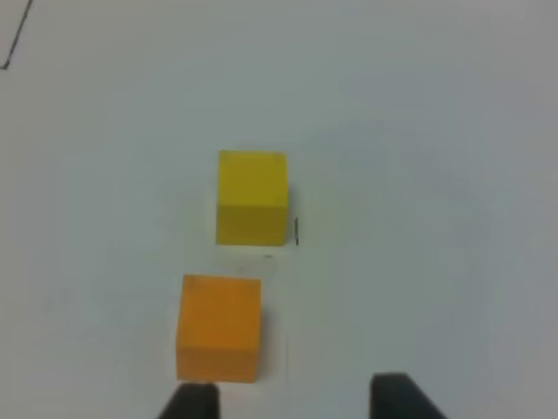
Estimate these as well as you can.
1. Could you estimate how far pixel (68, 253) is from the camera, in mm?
Roughly 426 mm.
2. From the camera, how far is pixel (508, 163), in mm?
Roughly 514 mm.
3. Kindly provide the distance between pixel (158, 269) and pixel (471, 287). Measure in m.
Roughly 0.185 m.
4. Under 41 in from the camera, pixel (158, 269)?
Yes.
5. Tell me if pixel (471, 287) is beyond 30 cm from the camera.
Yes.
